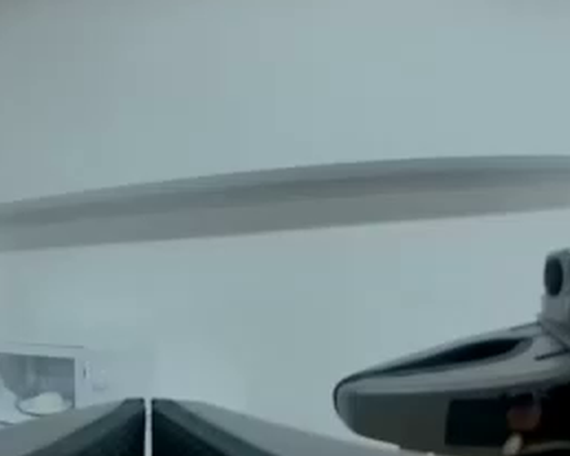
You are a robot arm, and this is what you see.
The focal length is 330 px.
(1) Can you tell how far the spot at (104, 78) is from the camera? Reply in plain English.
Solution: The camera depth at the spot at (104, 78) is 96.1 centimetres.
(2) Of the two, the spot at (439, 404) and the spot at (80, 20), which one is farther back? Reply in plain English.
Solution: Of the pair the spot at (439, 404) and the spot at (80, 20), the one farther out is the spot at (80, 20).
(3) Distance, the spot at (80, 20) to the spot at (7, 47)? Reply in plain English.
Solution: The segment joining the spot at (80, 20) and the spot at (7, 47) has a length of 35.6 centimetres.
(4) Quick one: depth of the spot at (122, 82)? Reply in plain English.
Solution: The camera's distance to the spot at (122, 82) comes out to 96.3 centimetres.
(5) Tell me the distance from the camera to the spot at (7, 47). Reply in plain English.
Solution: The estimated depth of the spot at (7, 47) from the camera is 95.3 centimetres.
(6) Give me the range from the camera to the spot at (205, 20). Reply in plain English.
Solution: The range from the camera to the spot at (205, 20) is 104.5 centimetres.
